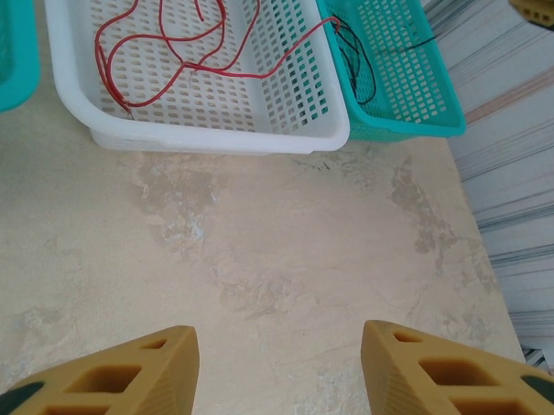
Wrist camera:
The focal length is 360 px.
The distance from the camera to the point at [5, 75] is 0.213 m.
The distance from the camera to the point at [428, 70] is 0.569 m.
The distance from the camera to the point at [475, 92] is 0.739 m.
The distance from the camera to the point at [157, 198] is 0.340 m.
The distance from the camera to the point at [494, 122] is 0.714 m.
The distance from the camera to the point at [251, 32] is 0.456 m.
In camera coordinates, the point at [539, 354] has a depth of 0.668 m.
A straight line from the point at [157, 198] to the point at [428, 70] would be 0.473 m long.
